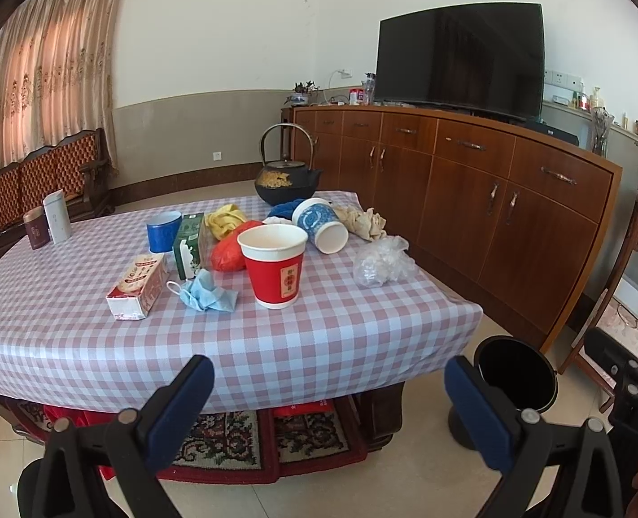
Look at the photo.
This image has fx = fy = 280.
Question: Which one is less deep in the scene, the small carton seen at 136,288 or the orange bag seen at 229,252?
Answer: the small carton

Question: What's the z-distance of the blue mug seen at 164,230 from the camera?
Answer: about 0.418 m

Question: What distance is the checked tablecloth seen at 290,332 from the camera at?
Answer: about 0.280 m

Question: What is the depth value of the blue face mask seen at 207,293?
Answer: about 0.275 m

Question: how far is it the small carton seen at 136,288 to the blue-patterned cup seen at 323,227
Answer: about 0.273 m

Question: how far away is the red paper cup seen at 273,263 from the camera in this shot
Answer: about 0.277 m

